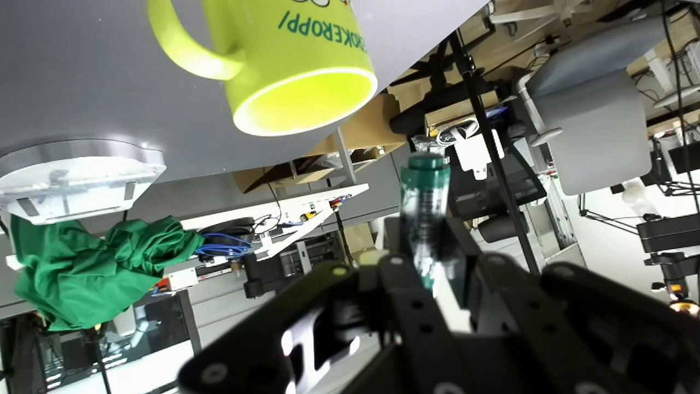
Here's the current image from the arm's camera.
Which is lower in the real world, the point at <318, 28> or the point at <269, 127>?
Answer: The point at <318, 28> is lower.
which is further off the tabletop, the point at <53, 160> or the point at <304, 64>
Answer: The point at <304, 64> is higher.
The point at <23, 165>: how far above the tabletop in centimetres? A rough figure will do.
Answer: Its height is 2cm.
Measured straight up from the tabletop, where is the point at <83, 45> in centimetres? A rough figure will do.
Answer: Its height is 0cm.
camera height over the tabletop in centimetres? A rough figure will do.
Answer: It's 17cm up.
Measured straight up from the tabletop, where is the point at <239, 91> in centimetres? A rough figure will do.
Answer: It's 9cm up.
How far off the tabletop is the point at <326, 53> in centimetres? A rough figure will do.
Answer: It's 8cm up.
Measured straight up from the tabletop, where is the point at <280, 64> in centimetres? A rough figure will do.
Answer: Its height is 8cm.
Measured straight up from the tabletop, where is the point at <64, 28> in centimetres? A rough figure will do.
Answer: Its height is 0cm.
